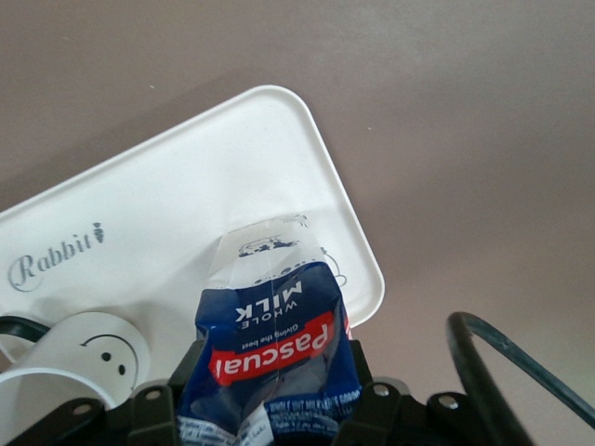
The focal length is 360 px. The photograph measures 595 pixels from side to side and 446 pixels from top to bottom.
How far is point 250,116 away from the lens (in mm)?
280

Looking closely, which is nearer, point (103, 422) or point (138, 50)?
point (103, 422)

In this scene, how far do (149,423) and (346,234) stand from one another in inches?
9.31

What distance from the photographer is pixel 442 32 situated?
0.949 feet

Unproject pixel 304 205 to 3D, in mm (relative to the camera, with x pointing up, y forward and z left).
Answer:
(16, 303, -4)

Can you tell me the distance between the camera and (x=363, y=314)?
12.93 inches

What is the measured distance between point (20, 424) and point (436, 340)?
1.176ft

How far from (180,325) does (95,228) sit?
0.108 metres

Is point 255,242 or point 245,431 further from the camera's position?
point 255,242

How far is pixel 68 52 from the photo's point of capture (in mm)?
258

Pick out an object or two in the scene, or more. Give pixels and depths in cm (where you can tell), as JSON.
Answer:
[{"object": "dark blue milk carton", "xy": [274, 339], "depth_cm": 14.3}, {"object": "cup", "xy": [88, 357], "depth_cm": 24.2}, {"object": "black cable", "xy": [479, 379]}]

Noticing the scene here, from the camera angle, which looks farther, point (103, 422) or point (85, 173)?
point (85, 173)

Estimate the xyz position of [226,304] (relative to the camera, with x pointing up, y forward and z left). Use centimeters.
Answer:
(-3.8, 17.2, 3.5)

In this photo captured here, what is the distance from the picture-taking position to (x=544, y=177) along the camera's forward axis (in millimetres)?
332

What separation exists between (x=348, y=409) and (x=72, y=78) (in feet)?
0.947

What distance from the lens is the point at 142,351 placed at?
29.7 centimetres

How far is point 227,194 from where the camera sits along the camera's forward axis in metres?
0.293

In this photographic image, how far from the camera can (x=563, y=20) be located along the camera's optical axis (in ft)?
0.984
